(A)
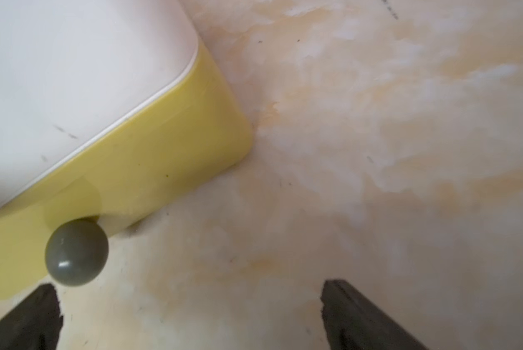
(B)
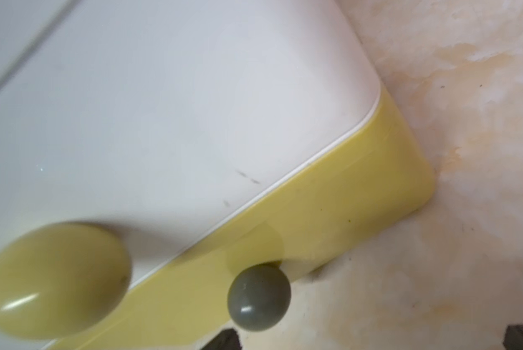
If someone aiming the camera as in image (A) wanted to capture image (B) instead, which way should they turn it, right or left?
left
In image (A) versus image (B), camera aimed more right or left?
right
